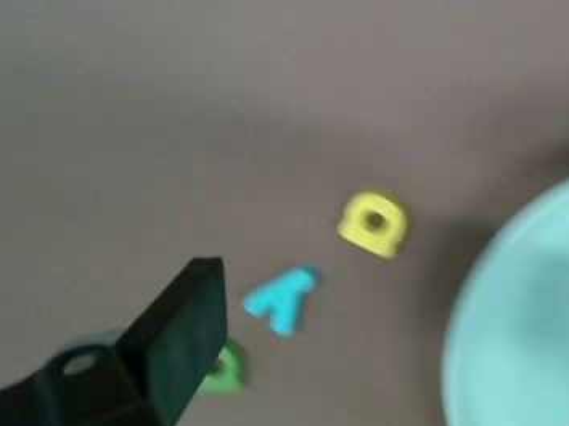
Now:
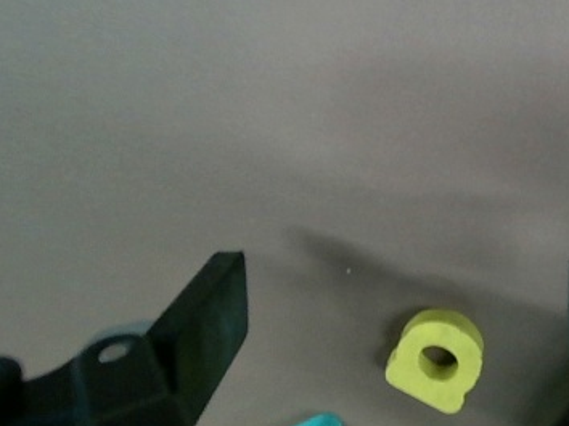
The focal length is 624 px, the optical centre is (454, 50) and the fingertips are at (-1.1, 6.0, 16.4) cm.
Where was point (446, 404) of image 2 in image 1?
[383, 251]
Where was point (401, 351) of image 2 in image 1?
[348, 213]
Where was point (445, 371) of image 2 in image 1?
[380, 228]
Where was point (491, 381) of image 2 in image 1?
[414, 238]
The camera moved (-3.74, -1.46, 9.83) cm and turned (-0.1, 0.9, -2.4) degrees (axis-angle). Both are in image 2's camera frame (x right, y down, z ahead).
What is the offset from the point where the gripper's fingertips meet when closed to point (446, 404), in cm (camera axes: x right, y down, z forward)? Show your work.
Same point in image 1: (383, 251)
Lens distortion: small
Without the rotation = (383, 251) rotated by (0.1, -0.9, 2.4) degrees = (365, 247)
Disparity in y = 247 - 404 = -157 px
Pixels from centre = 247 - 50 = 197 px
Depth = (focal length · move down - pixels from centre · move ahead) / disparity = (624 · (-1.46) - 197 · 9.83) / (-157) = (-911.04 - 1936.51) / (-157) = -2847.55 / (-157) = 18.1 cm
Right of the camera = (x - centre x) · depth / focal length = (446 - 454) · 18.1 / 624 = -0.2 cm
Down from the camera = (y - centre y) · depth / focal length = (404 - 50) · 18.1 / 624 = 10.3 cm
Offset = (right, down, depth) - fingertips = (-0.2, 10.3, 18.1) - (-1.1, 6.0, 16.4) = (0.9, 4.3, 1.7) cm
Would the fingertips close on that exact spot? no
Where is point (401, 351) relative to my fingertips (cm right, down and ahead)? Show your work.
Same point in image 1: (348, 213)
Lens distortion: small
Without the rotation = (348, 213) rotated by (0.1, -0.9, 2.4) degrees = (331, 208)
Disparity in y = 208 - 351 = -143 px
Pixels from centre = 208 - 50 = 158 px
Depth = (focal length · move down - pixels from centre · move ahead) / disparity = (624 · (-1.46) - 158 · 9.83) / (-143) = (-911.04 - 1553.14) / (-143) = -2464.18 / (-143) = 17.2 cm
Right of the camera = (x - centre x) · depth / focal length = (401 - 454) · 17.2 / 624 = -1.5 cm
Down from the camera = (y - centre y) · depth / focal length = (351 - 50) · 17.2 / 624 = 8.3 cm
Offset = (right, down, depth) - fingertips = (-1.5, 8.3, 17.2) - (-1.1, 6.0, 16.4) = (-0.4, 2.3, 0.8) cm
Would the fingertips close on that exact spot? no
